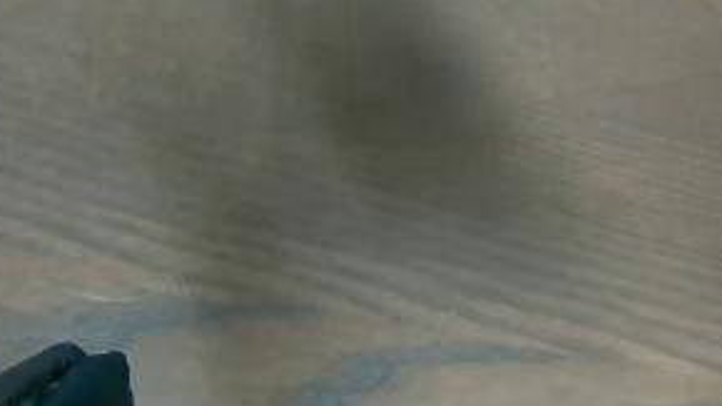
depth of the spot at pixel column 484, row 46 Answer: The camera is 0.354 m from the spot at pixel column 484, row 46.
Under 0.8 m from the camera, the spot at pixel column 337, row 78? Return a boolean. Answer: true
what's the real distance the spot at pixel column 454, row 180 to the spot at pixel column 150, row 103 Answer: I'd say 0.123 m.
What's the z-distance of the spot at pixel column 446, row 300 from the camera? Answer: The spot at pixel column 446, row 300 sits about 0.321 m away.
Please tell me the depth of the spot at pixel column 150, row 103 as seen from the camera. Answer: About 0.325 m from the camera.
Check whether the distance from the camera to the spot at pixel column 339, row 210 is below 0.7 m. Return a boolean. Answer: true
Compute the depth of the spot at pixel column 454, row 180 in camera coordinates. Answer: It's roughly 0.335 m from the lens.
